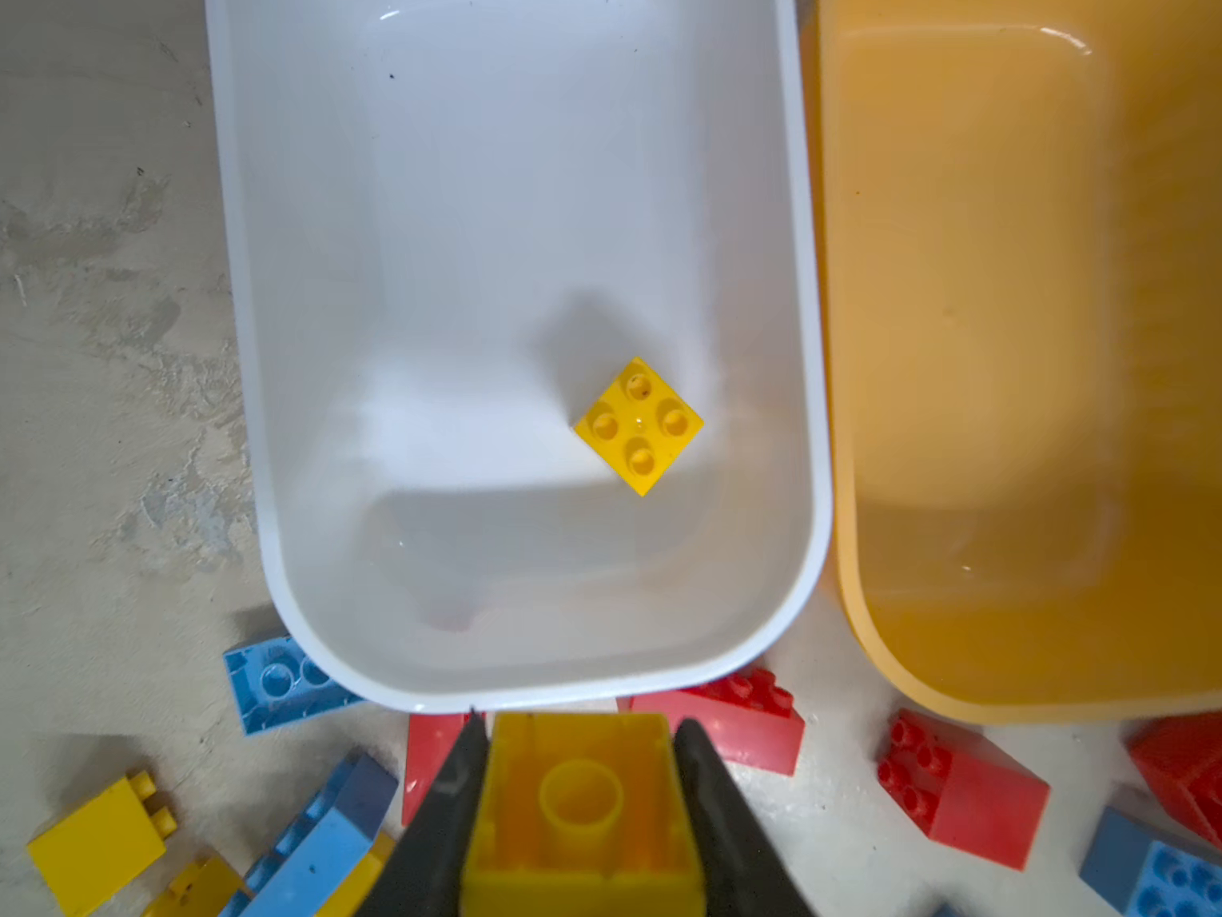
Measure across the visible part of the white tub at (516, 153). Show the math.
Real span: about 16.4 cm
Endpoints: (239, 349), (817, 302)
Apparent span = sqrt((817 - 239)^2 + (349 - 302)^2) = 580 px
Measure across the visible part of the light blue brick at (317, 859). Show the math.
Real span: about 2.7 cm
Endpoints: (285, 831), (342, 881)
Apparent span = sqrt((342 - 285)^2 + (881 - 831)^2) = 76 px
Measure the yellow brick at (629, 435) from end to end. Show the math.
Real span: about 3.1 cm
Endpoints: (606, 461), (672, 390)
Apparent span = sqrt((672 - 606)^2 + (461 - 390)^2) = 97 px
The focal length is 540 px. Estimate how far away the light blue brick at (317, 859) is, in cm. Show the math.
Depth = focal length * real span / apparent span = 540 * 2.7 / 76 = 19.2 cm
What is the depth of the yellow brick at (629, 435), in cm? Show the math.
Depth = focal length * real span / apparent span = 540 * 3.1 / 97 = 17.3 cm
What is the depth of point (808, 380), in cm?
15.7
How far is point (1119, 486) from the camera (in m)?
0.218
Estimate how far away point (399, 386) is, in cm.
21.0
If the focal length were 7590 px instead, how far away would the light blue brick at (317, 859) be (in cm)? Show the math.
Depth = focal length * real span / apparent span = 7590 * 2.7 / 76 = 269.6 cm
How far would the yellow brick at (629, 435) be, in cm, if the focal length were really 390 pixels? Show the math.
Depth = focal length * real span / apparent span = 390 * 3.1 / 97 = 12.5 cm
